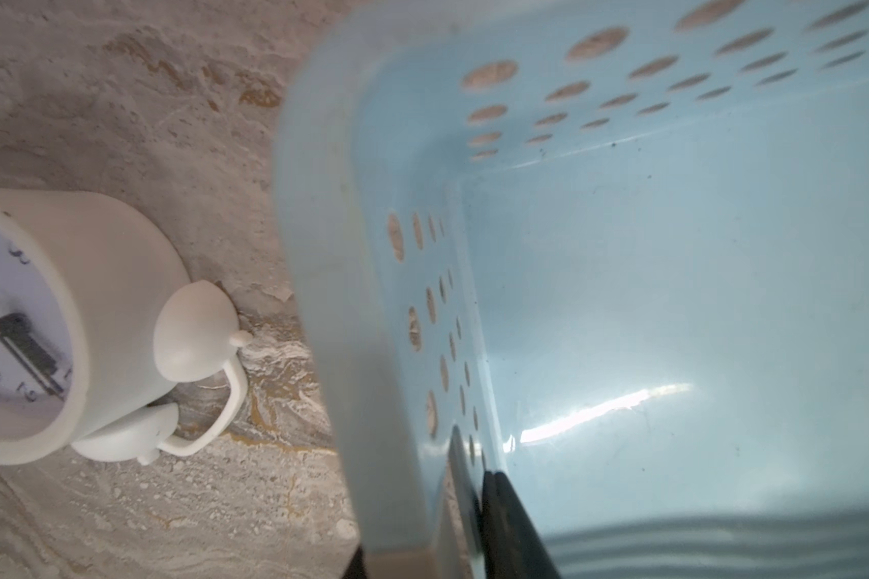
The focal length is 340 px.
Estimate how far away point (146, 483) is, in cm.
16.0
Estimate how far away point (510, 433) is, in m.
0.133
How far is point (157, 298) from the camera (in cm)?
12.2
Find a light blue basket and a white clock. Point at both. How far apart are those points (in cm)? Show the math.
Light blue basket: at (625, 181), depth ≈ 11.5 cm
White clock: at (92, 323), depth ≈ 10.3 cm
Difference across the image ≈ 17.2 cm
Depth difference = 11.5 - 10.3 = 1.2 cm
Straight-line distance = √(difference across the image² + depth difference²) = √(17.2² + 1.2²) = 17.2 cm
